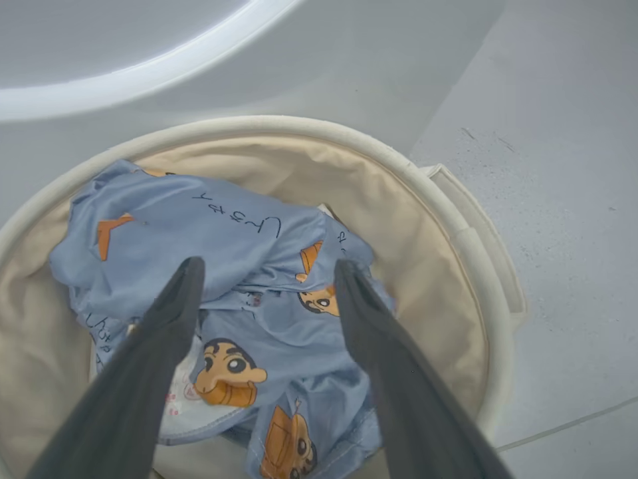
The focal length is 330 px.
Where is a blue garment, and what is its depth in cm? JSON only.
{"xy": [280, 381], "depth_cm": 16.7}
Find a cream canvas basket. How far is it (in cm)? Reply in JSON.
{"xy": [306, 161], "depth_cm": 26.3}
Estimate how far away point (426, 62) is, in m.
0.23
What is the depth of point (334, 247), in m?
0.24
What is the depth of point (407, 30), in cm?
20.1
